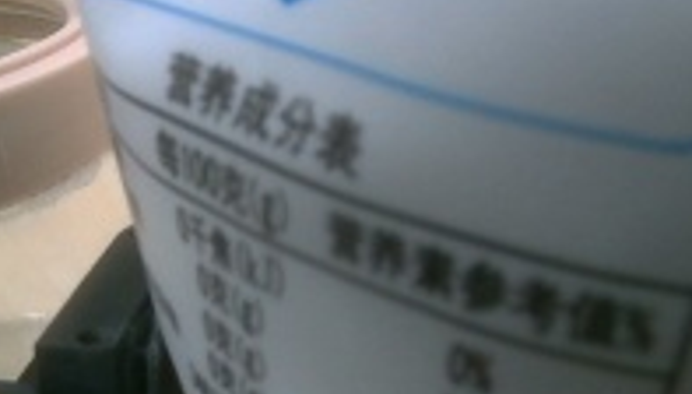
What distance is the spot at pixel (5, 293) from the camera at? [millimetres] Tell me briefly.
The range from the camera to the spot at pixel (5, 293) is 109 mm.
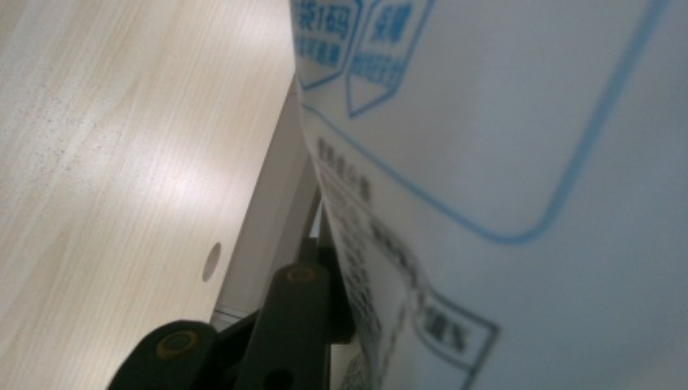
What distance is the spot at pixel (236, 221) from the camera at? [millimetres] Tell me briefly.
The range from the camera to the spot at pixel (236, 221) is 509 mm.
